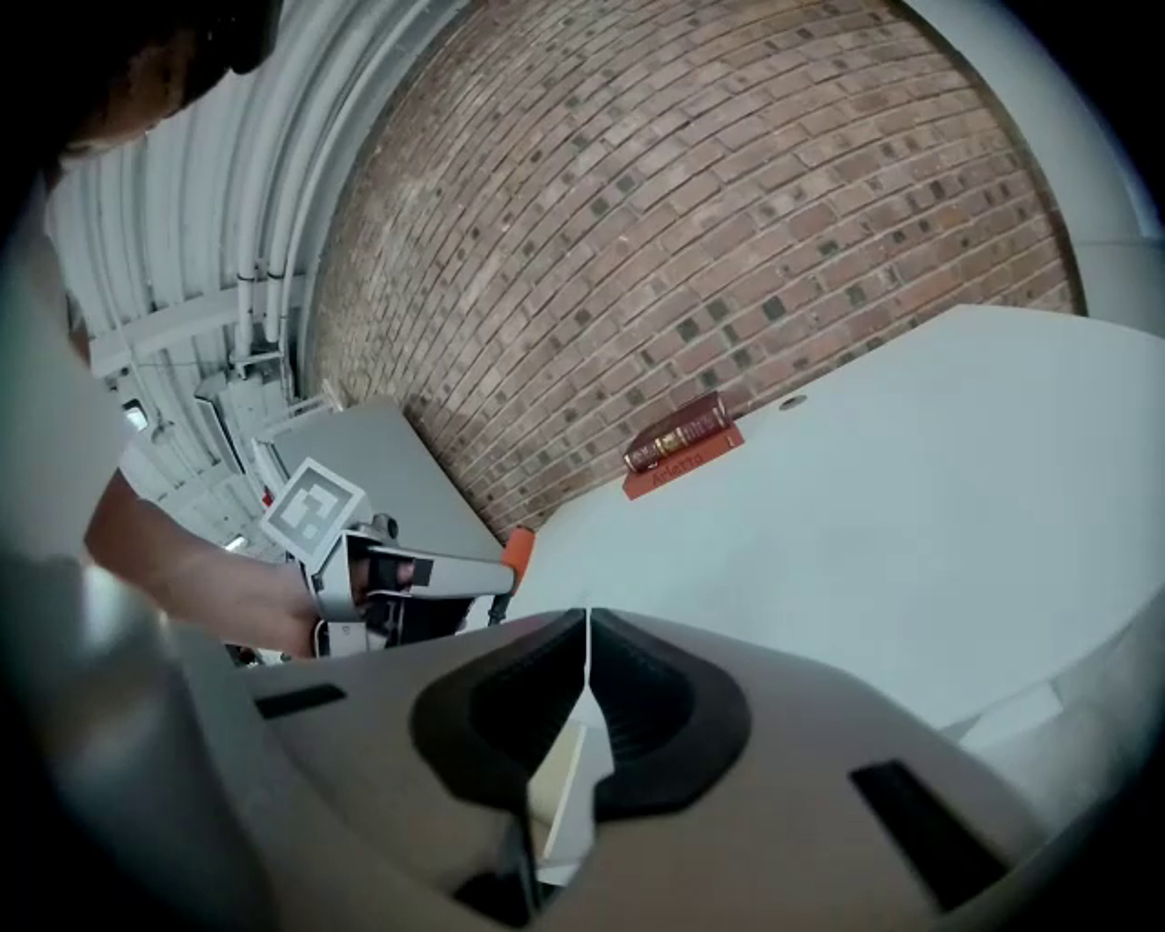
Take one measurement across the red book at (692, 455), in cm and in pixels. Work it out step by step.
Physical size ~ 24.6 cm
Edges: (625, 489), (739, 432)
Size in pixels = sqrt((739 - 625)**2 + (489 - 432)**2) = 127 px
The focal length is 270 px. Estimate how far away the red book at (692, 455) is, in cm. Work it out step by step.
Distance = focal length * physical size / size in pixels = 270 * 24.6 / 127 = 52.3 cm
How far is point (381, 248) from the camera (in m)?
0.741
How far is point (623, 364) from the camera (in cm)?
64.5
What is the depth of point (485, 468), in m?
1.024
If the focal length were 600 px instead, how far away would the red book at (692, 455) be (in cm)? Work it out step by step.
Distance = focal length * physical size / size in pixels = 600 * 24.6 / 127 = 116.2 cm
